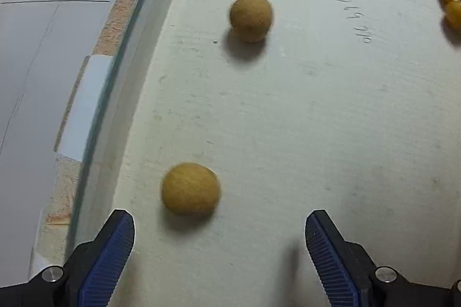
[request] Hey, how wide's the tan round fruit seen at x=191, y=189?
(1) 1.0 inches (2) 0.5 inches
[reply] 1
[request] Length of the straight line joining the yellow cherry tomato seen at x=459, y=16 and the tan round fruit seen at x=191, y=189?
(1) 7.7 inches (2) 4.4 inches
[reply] 1
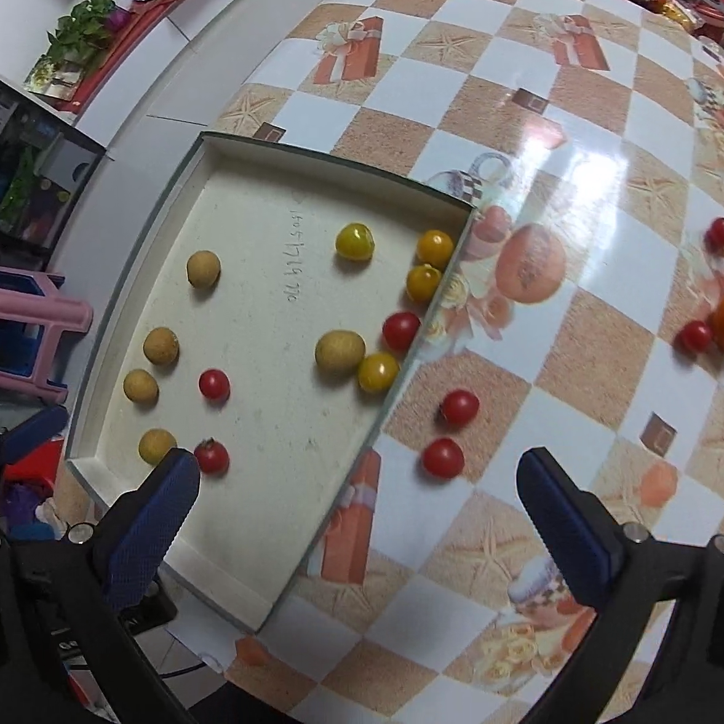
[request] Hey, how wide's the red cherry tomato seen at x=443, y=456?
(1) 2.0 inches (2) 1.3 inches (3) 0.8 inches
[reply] 3
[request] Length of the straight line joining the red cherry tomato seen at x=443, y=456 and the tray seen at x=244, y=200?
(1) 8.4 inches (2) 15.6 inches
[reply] 1
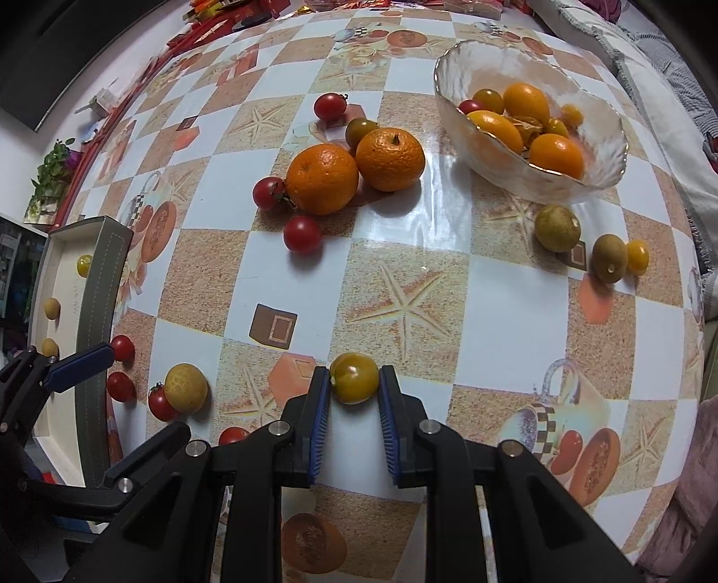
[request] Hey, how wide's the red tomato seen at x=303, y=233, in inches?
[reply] 0.8 inches
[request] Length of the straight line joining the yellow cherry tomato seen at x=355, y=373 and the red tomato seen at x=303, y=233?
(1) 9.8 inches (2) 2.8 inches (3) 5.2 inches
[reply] 2
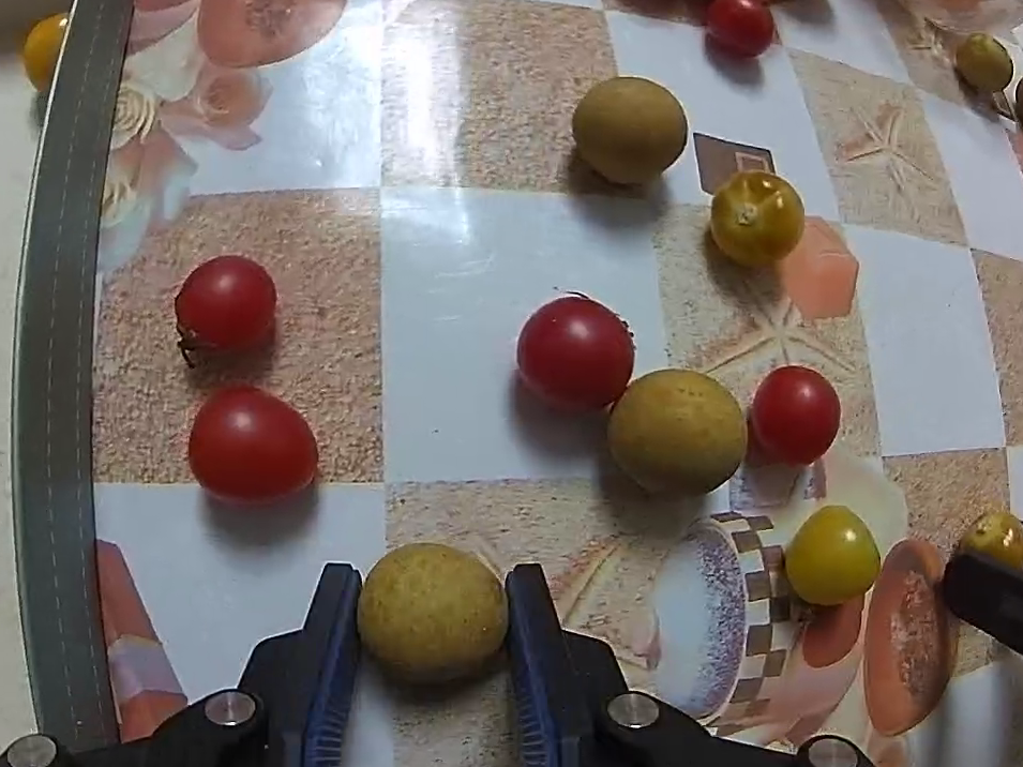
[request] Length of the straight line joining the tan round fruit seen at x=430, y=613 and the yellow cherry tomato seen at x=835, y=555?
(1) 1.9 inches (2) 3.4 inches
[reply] 2
